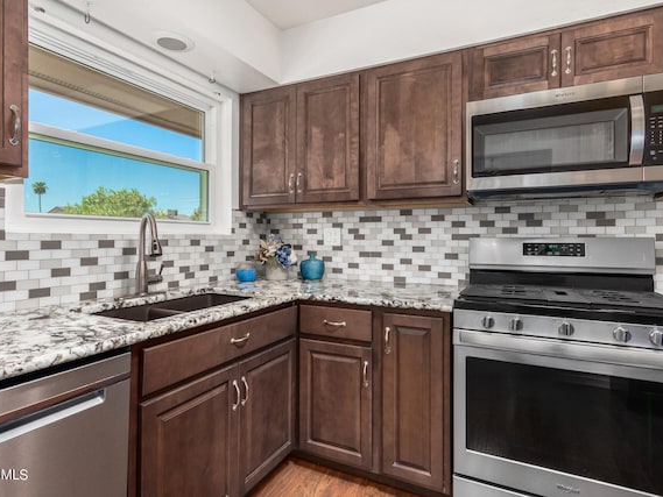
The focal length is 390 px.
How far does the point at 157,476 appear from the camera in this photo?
1234mm

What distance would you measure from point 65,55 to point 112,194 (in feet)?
2.09

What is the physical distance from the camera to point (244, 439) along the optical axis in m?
1.65

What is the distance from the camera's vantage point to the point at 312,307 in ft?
6.57

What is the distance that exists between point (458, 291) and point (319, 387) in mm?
913

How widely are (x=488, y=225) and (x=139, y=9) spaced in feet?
6.69

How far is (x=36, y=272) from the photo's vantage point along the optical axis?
1.51 metres

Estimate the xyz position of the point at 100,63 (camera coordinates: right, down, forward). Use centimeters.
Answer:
(-111, -89, 184)

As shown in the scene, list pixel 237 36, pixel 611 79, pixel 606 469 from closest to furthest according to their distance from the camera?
pixel 606 469
pixel 611 79
pixel 237 36

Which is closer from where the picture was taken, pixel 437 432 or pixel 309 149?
pixel 437 432

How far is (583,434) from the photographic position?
1.52 m

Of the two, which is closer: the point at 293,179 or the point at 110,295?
the point at 110,295

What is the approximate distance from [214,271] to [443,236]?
1.42 meters

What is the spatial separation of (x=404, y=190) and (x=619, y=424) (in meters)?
1.34

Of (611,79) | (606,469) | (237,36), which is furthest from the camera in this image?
(237,36)

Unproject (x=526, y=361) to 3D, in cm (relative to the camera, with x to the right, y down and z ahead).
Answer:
(77, 45, 157)

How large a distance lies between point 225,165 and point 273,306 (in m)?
1.18

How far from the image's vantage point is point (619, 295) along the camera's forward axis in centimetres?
180

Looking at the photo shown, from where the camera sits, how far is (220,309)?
1545 millimetres

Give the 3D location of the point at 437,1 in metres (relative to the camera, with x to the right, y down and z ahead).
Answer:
(0.56, -1.31, 2.09)

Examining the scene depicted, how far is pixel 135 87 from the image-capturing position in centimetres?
205

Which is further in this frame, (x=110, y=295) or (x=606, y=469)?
(x=110, y=295)

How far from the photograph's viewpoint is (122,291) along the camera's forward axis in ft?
6.07
